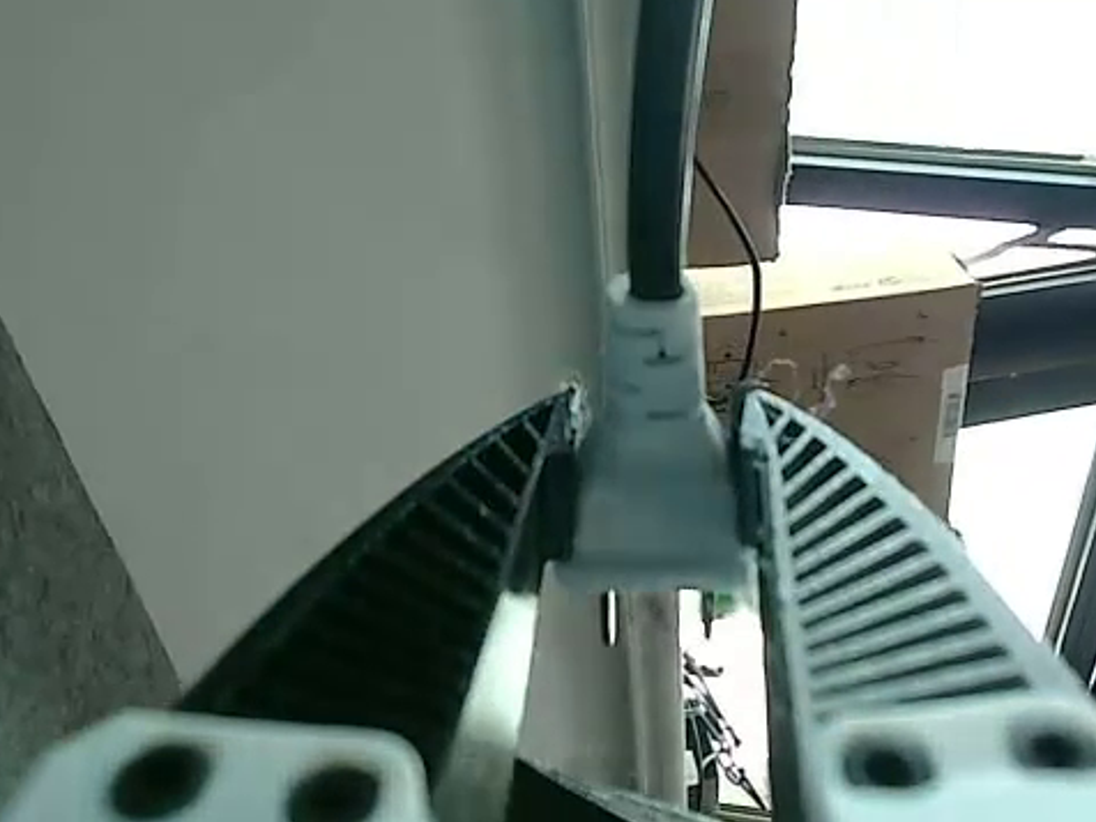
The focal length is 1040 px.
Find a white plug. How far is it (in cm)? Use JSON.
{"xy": [657, 503], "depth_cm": 13.0}
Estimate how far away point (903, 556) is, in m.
0.099
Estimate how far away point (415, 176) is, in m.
0.417
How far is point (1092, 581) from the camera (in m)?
1.549
